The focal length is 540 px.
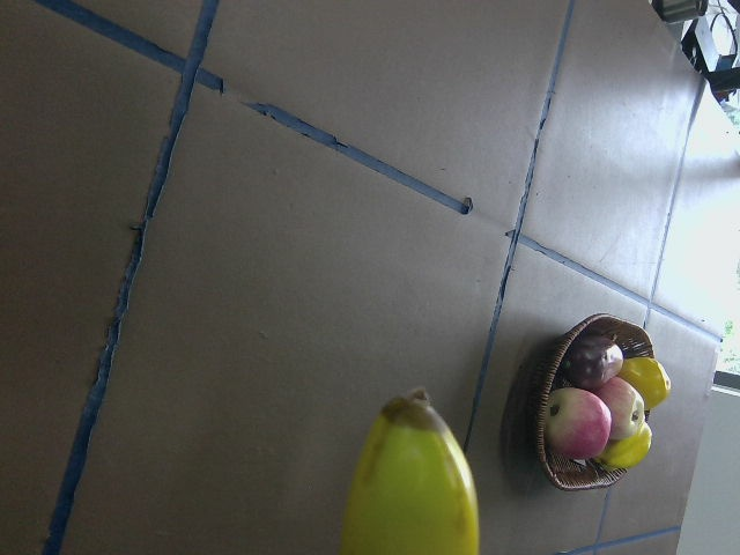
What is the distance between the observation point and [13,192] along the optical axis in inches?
11.79

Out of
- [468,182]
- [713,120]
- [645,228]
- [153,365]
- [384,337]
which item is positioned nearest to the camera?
[153,365]

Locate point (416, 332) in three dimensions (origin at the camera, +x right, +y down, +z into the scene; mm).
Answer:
(45, 51, 524)

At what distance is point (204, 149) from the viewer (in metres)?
0.37

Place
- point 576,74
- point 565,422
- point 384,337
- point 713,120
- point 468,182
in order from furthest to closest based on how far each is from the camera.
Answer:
point 713,120 → point 576,74 → point 565,422 → point 468,182 → point 384,337

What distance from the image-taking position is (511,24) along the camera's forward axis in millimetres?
567

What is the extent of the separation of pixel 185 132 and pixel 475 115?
305 millimetres

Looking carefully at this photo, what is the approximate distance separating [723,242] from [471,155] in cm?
80.4

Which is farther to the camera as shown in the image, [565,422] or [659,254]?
[659,254]

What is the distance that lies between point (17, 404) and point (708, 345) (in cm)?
118.3

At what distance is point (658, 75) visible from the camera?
80.4cm

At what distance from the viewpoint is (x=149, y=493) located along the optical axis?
369 mm

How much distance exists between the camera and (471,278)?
569 mm

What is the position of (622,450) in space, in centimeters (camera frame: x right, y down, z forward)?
(32.9, 22.2, 70.2)

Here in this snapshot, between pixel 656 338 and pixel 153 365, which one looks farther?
pixel 656 338

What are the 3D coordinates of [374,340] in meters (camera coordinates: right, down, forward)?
(0.003, 0.055, 0.489)

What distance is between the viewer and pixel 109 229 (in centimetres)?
33.4

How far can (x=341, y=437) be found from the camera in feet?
1.56

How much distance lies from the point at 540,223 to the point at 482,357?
17.9cm

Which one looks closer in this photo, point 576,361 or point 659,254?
point 576,361

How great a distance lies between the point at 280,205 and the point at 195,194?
66 mm

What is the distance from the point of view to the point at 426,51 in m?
0.49

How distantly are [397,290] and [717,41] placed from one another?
1.12 metres
